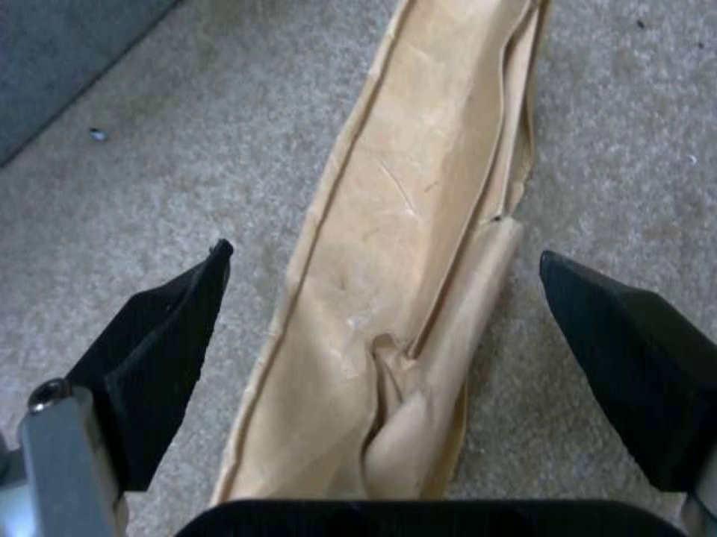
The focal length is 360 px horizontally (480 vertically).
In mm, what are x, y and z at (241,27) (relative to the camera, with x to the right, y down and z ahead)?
(-81, -122, 242)

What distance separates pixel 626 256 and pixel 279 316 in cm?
16.4

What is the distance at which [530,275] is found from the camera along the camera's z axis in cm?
17.2

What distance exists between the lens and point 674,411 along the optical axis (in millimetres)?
73

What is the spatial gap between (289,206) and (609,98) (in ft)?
0.574

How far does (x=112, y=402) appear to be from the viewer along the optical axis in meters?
0.070

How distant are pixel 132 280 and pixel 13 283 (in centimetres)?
8.2

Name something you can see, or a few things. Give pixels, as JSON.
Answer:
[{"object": "flat paper bag", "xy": [388, 283]}]

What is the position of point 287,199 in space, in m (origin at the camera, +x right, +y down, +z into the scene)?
(-0.042, -0.030, 0.204)

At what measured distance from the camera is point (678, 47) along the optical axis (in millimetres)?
191

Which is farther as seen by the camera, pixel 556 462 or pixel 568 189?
pixel 568 189

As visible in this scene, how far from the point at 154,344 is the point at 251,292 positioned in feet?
0.370

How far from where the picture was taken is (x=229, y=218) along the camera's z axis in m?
0.206

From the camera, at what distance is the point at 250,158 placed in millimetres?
214

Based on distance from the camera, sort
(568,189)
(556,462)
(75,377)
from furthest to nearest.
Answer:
(568,189) → (556,462) → (75,377)

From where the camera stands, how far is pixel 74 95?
0.799ft

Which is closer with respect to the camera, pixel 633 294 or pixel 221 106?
pixel 633 294

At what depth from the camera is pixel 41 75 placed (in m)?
0.224
